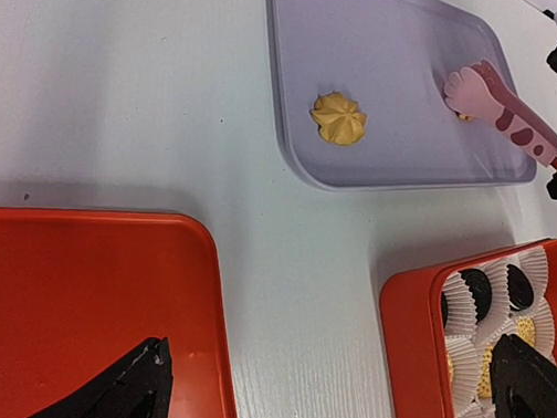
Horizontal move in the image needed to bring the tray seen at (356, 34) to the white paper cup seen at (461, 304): right.
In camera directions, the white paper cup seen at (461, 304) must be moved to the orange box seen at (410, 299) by 4.8 cm left, 1.9 cm up and 3.2 cm back.
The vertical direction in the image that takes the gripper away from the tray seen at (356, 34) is down.
